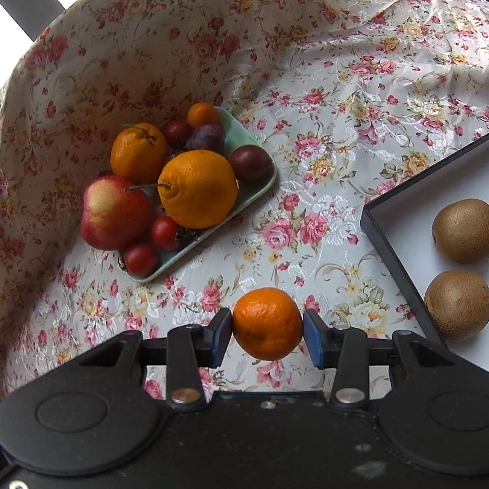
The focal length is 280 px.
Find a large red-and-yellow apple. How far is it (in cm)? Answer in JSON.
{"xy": [116, 216], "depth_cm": 21.7}
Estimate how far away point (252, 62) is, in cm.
27.4
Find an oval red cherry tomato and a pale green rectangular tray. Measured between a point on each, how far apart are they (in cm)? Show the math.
Oval red cherry tomato: pixel (164, 230), depth ~ 23.6 cm
Pale green rectangular tray: pixel (238, 136), depth ~ 28.0 cm
Difference in the image plane ~ 11.8 cm
Depth difference = 28.0 - 23.6 = 4.4 cm
Distance = sqrt(difference in the image plane**2 + depth difference**2) = sqrt(11.8**2 + 4.4**2) = 12.6 cm
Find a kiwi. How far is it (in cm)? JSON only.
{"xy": [465, 231], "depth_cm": 16.4}
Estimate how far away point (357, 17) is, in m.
0.305
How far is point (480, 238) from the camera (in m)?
0.159
